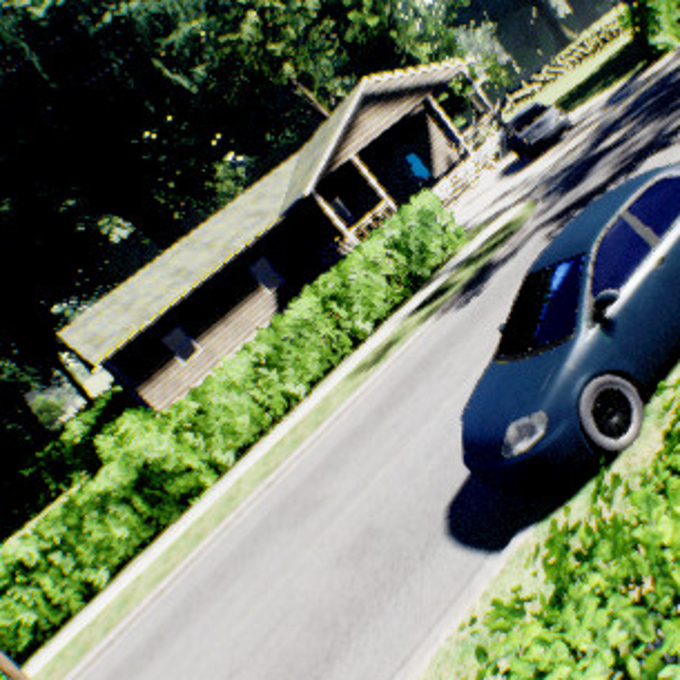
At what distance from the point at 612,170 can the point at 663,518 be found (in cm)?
1506

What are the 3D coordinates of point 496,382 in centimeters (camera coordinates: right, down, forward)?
(167, 44, 739)

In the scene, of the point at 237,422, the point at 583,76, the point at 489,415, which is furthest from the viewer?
the point at 583,76

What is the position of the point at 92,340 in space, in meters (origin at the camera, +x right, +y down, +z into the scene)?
(-10.54, -0.11, 33.26)

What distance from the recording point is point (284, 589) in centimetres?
1000

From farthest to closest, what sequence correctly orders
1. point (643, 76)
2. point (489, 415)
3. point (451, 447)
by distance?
point (643, 76) > point (451, 447) > point (489, 415)

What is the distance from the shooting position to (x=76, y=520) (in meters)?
17.4

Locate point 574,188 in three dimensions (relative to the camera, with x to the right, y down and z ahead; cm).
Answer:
(596, -386, 1724)

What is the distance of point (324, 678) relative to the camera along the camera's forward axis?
24.4 feet

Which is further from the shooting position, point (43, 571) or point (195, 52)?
point (195, 52)

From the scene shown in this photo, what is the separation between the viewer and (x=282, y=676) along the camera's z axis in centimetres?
812

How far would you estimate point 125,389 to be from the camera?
132 ft

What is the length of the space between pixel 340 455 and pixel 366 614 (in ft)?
17.5

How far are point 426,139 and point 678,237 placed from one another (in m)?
32.4

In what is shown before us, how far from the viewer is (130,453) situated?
57.3 feet

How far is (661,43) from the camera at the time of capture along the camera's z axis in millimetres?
25278

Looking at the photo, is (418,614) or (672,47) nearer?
(418,614)

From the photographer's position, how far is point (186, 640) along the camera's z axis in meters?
11.1

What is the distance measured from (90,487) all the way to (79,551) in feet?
4.60

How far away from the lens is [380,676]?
676 centimetres

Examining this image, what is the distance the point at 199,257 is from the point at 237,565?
79.7ft

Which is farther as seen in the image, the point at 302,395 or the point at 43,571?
the point at 302,395

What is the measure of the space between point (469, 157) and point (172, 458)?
2164 cm
